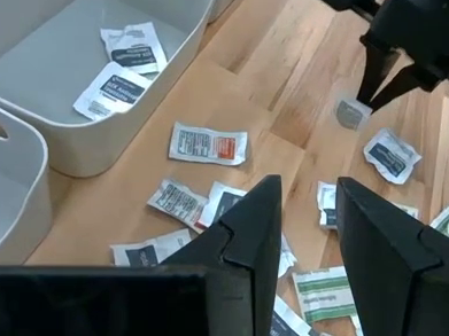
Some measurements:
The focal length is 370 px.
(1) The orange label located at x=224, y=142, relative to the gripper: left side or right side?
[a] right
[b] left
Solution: b
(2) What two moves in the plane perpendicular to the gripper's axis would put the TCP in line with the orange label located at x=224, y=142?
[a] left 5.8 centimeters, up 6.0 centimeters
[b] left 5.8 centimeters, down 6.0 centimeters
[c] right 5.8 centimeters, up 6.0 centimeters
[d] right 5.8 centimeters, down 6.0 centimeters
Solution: b
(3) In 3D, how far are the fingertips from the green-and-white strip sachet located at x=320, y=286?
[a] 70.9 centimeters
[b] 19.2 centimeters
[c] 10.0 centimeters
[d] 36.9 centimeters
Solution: b
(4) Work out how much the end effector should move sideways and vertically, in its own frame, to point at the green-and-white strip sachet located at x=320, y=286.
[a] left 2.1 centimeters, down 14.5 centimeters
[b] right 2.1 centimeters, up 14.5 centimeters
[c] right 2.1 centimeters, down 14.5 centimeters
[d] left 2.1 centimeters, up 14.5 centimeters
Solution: c
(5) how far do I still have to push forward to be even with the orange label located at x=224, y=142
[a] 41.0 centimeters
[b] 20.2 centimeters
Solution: b
